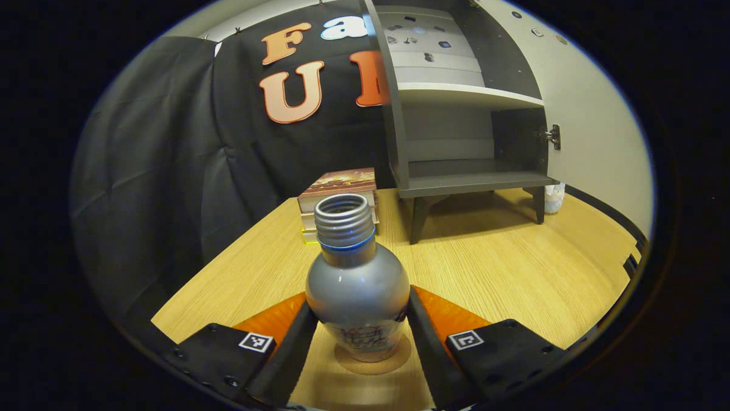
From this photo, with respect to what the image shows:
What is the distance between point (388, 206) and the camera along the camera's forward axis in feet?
2.050

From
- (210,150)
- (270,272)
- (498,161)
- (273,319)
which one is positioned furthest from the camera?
(210,150)

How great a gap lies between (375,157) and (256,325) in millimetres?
772

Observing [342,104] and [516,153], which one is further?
[342,104]

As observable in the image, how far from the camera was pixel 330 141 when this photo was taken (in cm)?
77.8

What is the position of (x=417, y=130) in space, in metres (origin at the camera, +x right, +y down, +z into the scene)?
(0.162, -0.259, 0.552)

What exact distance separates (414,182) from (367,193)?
0.106m

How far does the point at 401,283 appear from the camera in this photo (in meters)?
0.110

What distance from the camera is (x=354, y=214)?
90 mm

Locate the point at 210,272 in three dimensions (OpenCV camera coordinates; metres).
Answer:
(-0.368, 0.181, 0.337)

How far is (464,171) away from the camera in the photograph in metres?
0.430

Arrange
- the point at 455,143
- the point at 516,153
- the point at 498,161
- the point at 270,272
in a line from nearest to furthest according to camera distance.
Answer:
the point at 270,272 → the point at 516,153 → the point at 498,161 → the point at 455,143

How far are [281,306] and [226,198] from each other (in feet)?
2.953

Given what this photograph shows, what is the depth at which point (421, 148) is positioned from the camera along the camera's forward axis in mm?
575

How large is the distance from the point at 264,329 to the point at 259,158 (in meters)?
0.980

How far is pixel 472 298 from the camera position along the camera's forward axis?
0.228 m

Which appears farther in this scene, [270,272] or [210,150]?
[210,150]

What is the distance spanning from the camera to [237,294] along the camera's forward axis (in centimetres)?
27.5

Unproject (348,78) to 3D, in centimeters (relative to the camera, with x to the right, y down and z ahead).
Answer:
(-6.6, -59.2, 65.1)

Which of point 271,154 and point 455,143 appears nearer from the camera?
point 455,143

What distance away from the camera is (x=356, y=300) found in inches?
3.72

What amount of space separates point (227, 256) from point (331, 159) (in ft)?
1.944

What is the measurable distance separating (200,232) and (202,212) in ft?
0.326
